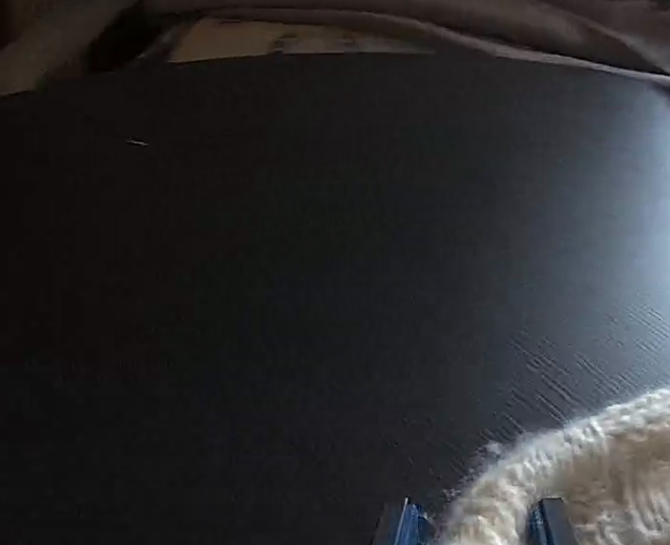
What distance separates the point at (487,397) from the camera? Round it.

16cm

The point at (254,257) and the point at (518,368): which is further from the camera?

The point at (254,257)

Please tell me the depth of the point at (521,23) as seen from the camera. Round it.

55cm

